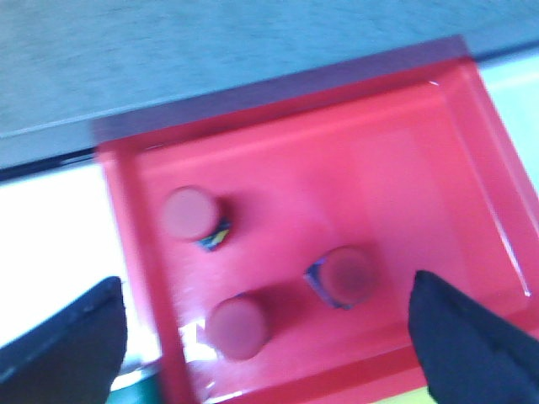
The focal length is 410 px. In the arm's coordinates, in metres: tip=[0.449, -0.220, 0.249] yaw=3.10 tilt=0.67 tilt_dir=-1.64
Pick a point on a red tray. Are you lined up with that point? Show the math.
Red tray: at (405, 172)
Going straight down, the gripper lands at: (271, 319)
Error right in the image ≈ 0.120 m
Error up in the image ≈ 0.122 m
Image right, in the arm's axes = (cos(yaw), sin(yaw)) = (cos(3.10), sin(3.10)) = (-0.999, 0.042)
Image up, in the arm's axes = (-sin(yaw), cos(yaw)) = (-0.042, -0.999)
Move = error right × image right + error up × image up = 0.120 × (-0.999, 0.042) + 0.122 × (-0.042, -0.999) = (-0.125, -0.117) m
Target = tip + move = (0.449, -0.220) + (-0.125, -0.117) = (0.324, -0.337) m
Length of the move = √((-0.125)² + (-0.117)²) = 0.171 m
Lined up (within 0.02 m)? 0.171 ≥ 0.02, so no
